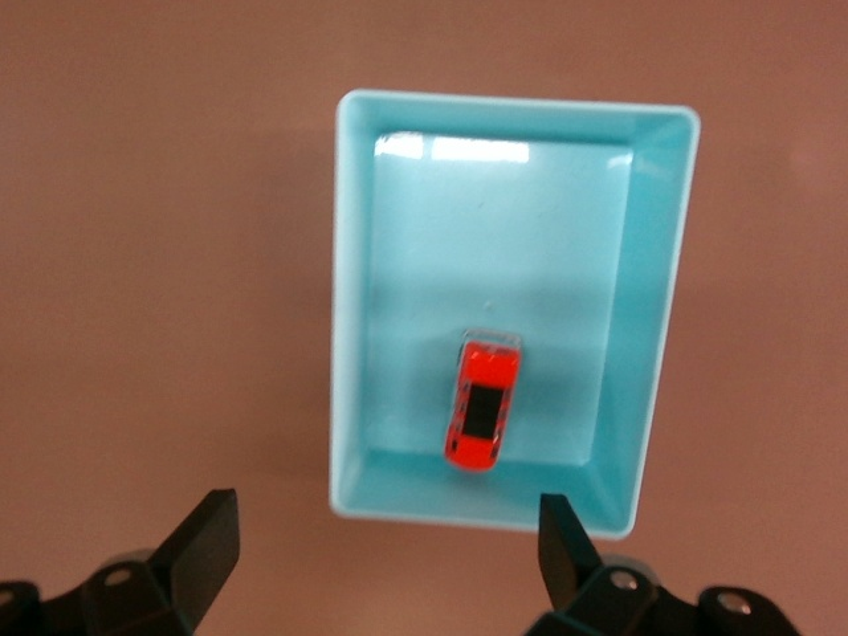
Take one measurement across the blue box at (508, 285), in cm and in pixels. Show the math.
Real span ≈ 31.6 cm
Edges: (496, 526), (519, 101)
Span in the image = √((519 − 496)² + (526 − 101)²) = 426 px
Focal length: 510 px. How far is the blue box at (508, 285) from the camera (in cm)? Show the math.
Depth = focal length × real span ÷ span in the image = 510 × 31.6 ÷ 426 = 37.8 cm
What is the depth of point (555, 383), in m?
0.481
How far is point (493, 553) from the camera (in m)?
0.520
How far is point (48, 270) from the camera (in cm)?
48.8
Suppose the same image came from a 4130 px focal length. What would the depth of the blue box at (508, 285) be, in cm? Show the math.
Depth = focal length × real span ÷ span in the image = 4130 × 31.6 ÷ 426 = 306.4 cm
